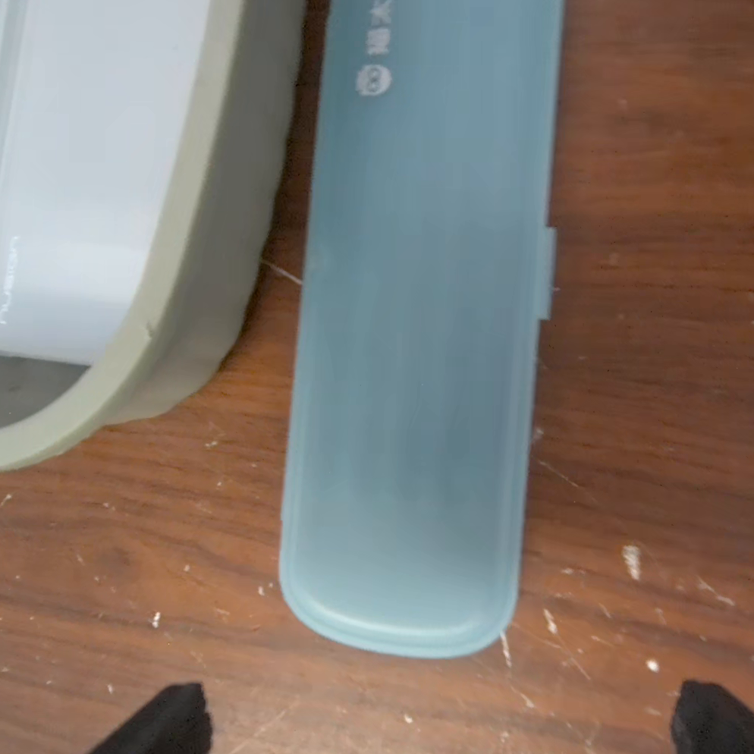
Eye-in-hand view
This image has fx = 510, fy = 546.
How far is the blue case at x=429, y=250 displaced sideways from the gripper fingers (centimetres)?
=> 0.4 right
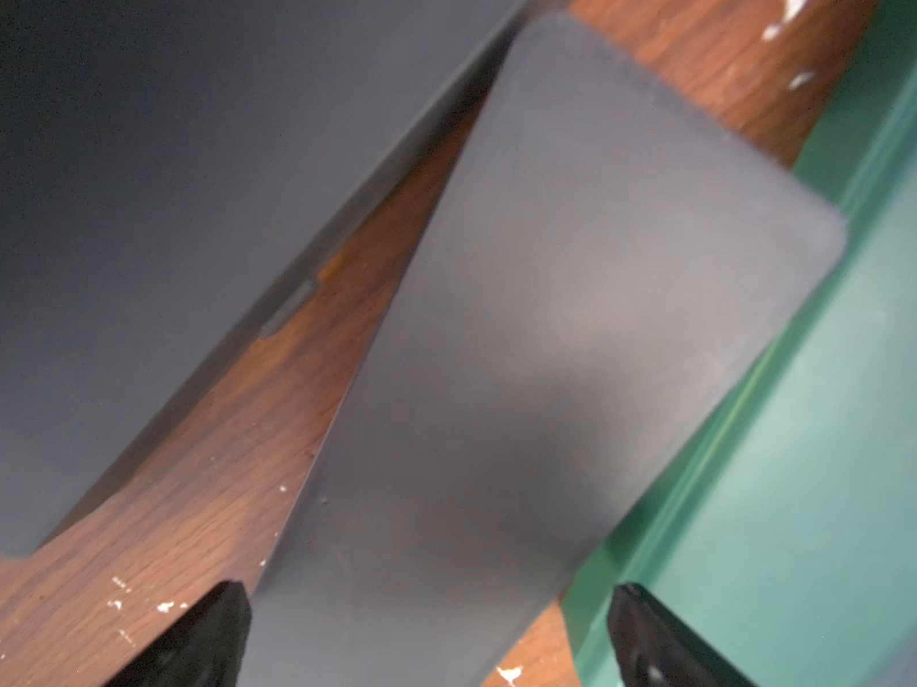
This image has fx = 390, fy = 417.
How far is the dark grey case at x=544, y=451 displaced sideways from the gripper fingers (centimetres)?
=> 2.5 right
